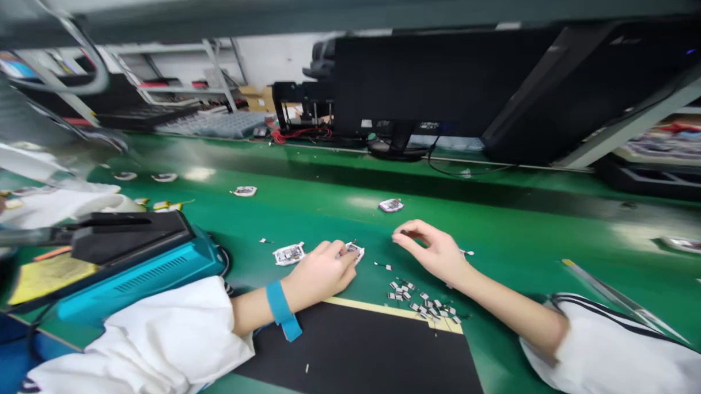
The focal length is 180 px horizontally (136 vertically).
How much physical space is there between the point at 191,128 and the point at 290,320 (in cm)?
101.5

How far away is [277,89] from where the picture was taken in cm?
56.0

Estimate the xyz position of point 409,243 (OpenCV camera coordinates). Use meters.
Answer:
(0.075, 0.081, 0.247)

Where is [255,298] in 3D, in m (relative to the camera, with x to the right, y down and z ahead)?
(-0.113, 0.162, 0.195)

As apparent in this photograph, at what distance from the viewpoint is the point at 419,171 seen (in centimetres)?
59.3

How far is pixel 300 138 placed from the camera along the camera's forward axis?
658 mm

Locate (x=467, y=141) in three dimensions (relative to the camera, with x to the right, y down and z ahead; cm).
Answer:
(39.2, -25.3, 69.0)

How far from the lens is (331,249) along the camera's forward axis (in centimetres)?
25.6

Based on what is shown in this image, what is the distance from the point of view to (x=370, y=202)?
0.440m

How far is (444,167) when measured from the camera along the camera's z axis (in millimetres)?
592

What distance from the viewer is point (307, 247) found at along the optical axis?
12.07 inches

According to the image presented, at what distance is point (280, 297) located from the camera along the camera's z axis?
0.201 m

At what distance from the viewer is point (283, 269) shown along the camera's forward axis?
27.2 cm
